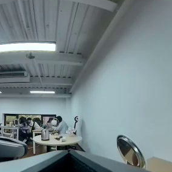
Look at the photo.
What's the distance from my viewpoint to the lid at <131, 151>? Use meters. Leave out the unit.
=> 0.20
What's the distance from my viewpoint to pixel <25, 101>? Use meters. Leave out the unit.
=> 3.69
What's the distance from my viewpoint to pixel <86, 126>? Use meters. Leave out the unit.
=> 2.34
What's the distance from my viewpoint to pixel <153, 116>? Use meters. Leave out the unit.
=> 0.77
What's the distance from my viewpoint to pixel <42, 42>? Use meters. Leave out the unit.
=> 1.31
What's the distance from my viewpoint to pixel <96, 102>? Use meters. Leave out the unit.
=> 1.91
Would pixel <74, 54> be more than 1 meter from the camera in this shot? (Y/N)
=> Y
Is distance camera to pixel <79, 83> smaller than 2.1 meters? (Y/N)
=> N
